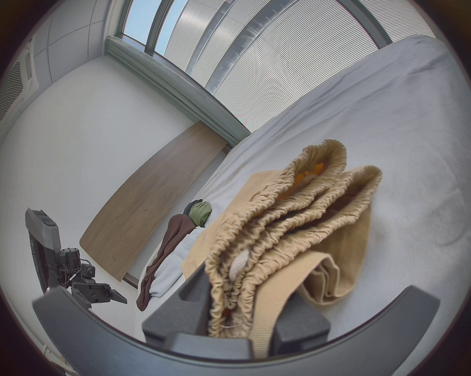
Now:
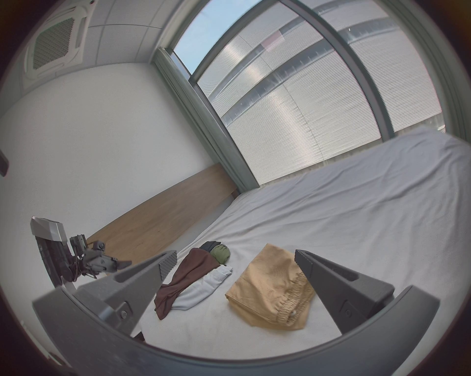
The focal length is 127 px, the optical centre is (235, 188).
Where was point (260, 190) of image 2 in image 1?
[251, 135]
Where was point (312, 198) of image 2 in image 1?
[311, 108]
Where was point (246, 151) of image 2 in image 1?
[225, 98]
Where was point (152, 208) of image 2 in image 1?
[133, 187]
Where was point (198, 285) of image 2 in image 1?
[169, 260]
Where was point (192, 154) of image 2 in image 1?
[168, 120]
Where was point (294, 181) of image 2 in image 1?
[288, 109]
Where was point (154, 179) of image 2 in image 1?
[130, 157]
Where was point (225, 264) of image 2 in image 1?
[204, 225]
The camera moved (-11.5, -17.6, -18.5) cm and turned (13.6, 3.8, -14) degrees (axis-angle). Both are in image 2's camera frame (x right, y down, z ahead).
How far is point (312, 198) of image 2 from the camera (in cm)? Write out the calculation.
In image 1: (311, 108)
Lens distortion: too large to triangulate
Depth ≈ 61.5 cm
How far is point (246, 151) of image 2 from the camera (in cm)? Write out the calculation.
In image 1: (225, 98)
Lens distortion: too large to triangulate
Depth ≈ 142.1 cm
